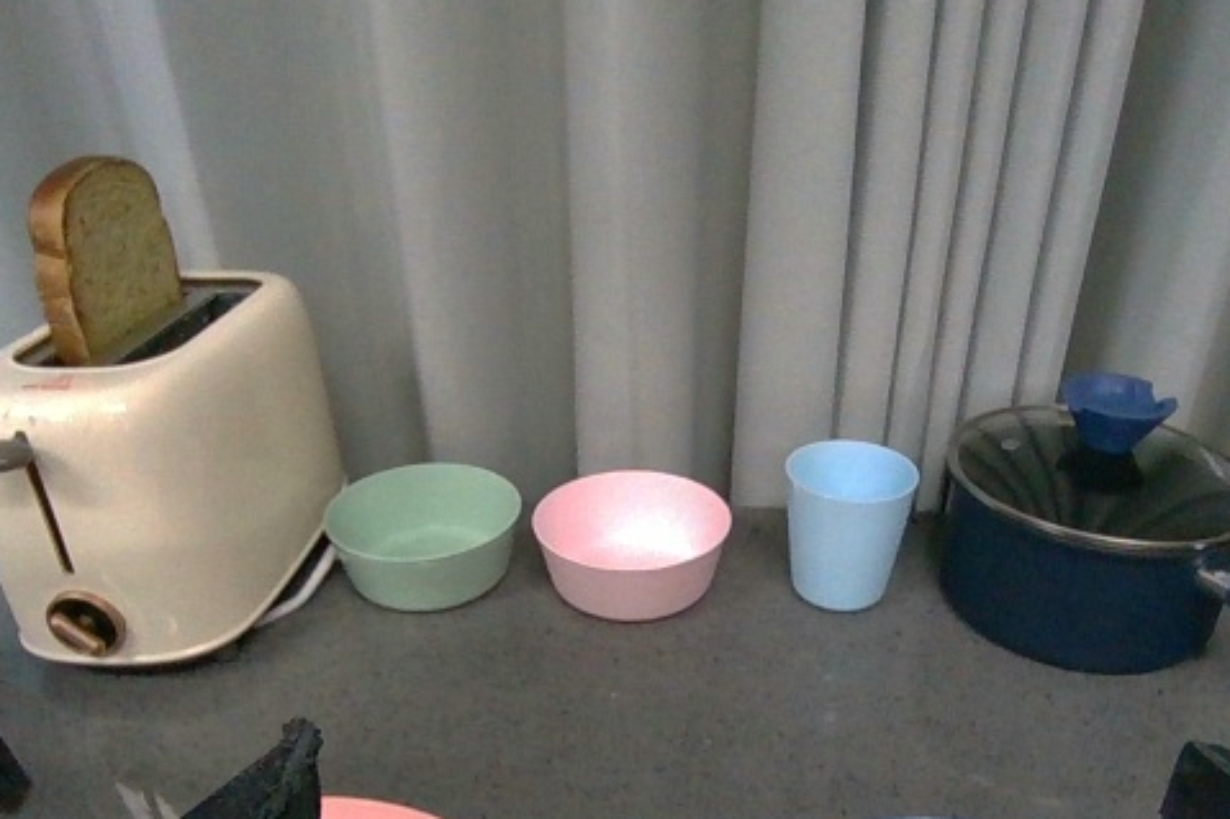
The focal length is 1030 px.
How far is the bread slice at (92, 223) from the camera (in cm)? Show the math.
Physical size: about 9.1 cm
Edges: (73, 160), (127, 339)
Size in the image = sqrt((127 - 73)^2 + (339 - 160)^2) = 187 px
Depth = focal length * physical size / size in the image = 1030 * 9.1 / 187 = 50.1 cm
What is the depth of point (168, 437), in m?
0.489
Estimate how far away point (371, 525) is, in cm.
64.9
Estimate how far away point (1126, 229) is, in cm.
63.6
